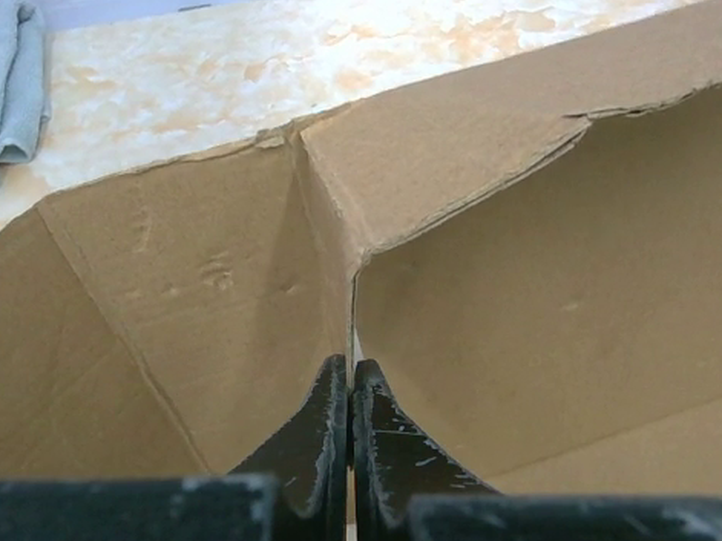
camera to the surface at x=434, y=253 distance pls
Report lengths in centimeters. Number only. 19.2
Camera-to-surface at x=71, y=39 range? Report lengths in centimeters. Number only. 47.8
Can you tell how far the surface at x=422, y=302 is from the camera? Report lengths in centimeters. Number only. 20.0
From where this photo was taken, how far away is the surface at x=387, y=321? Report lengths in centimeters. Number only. 20.0
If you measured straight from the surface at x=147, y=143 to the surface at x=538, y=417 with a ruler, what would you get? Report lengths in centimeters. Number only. 30.4
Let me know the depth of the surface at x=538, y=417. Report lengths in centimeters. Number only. 24.1
